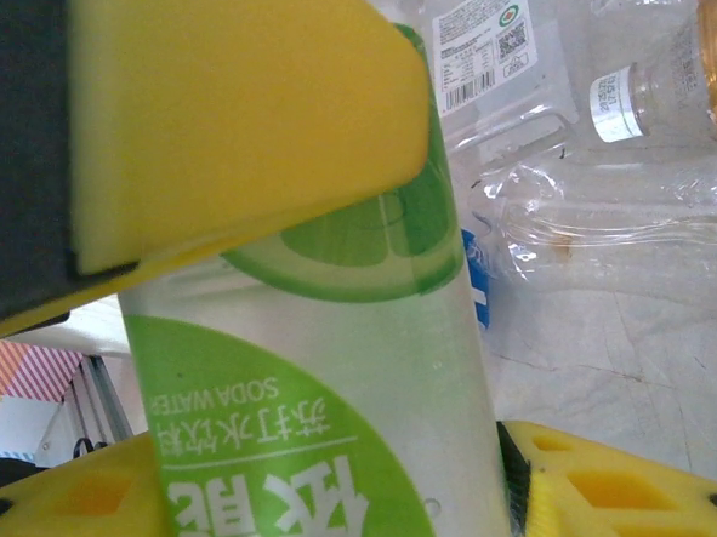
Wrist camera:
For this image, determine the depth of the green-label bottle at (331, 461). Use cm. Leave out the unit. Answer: 6.2
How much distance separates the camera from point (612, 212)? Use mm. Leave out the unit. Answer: 236
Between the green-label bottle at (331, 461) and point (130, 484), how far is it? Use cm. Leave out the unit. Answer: 3.0
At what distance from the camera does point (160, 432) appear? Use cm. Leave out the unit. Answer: 6.1
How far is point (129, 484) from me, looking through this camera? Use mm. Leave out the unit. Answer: 67
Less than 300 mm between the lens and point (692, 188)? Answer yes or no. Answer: Yes.
